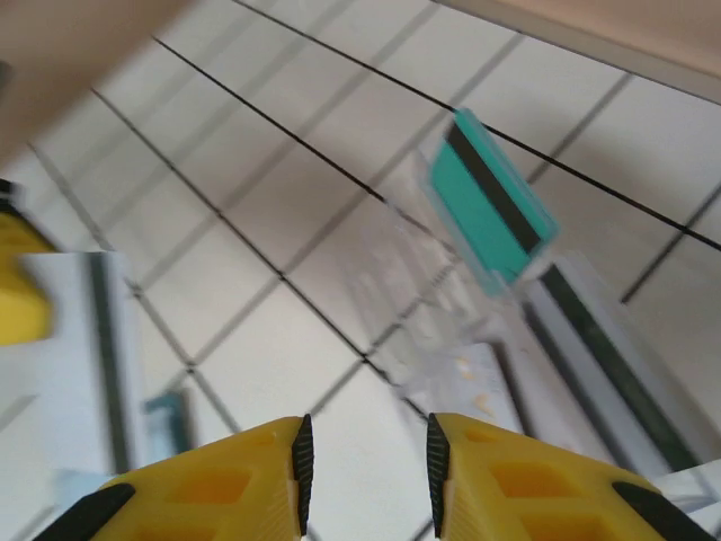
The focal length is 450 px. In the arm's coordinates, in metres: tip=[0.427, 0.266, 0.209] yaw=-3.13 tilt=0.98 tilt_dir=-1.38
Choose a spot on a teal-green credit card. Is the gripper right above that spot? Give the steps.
Teal-green credit card: at (486, 206)
Going straight down, the gripper lands at: (455, 485)
Offset right in the image ≈ 0.036 m
Offset up in the image ≈ 0.118 m
Image right, in the arm's axes = (cos(yaw), sin(yaw)) = (cos(-3.13), sin(-3.13)) = (-1.000, -0.012)
Image up, in the arm's axes = (-sin(yaw), cos(yaw)) = (0.012, -1.000)
Move = offset right · image right + offset up · image up = 0.036 · (-1.000, -0.012) + 0.118 · (0.012, -1.000) = (-0.035, -0.118) m
Target = tip + move = (0.427, 0.266) + (-0.035, -0.118) = (0.392, 0.148) m
Distance to move = √((-0.035)² + (-0.118)²) = 0.123 m
Lined up (within 0.02 m)? 0.123 ≥ 0.02, so no
